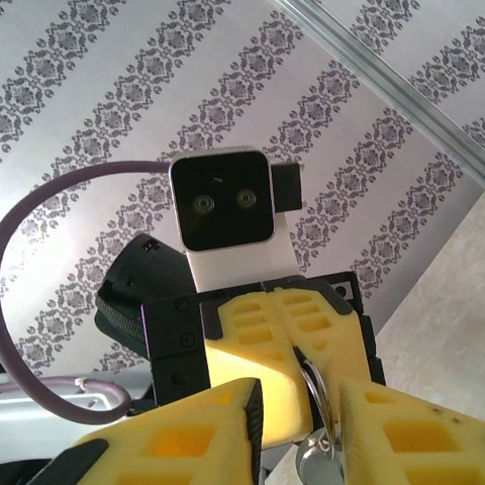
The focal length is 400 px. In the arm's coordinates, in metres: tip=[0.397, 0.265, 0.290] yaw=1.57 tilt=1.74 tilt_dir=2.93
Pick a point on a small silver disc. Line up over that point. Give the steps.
Small silver disc: pixel (322, 468)
Going straight down, the gripper lands at: (325, 415)
Offset right in the image ≈ -0.014 m
Offset up in the image ≈ 0.004 m
Image right, in the arm's axes = (cos(yaw), sin(yaw)) = (cos(1.57), sin(1.57)) = (0.001, 1.000)
Image up, in the arm's axes = (-sin(yaw), cos(yaw)) = (-1.000, 0.001)
Move = offset right · image right + offset up · image up = -0.014 · (0.001, 1.000) + 0.004 · (-1.000, 0.001) = (-0.004, -0.014) m
Goal = tip + move = (0.397, 0.265) + (-0.004, -0.014) = (0.393, 0.251) m
Length of the move = √((-0.004)² + (-0.014)²) = 0.015 m
Lined up before moving (within 0.02 m)? 0.015 < 0.02, so yes
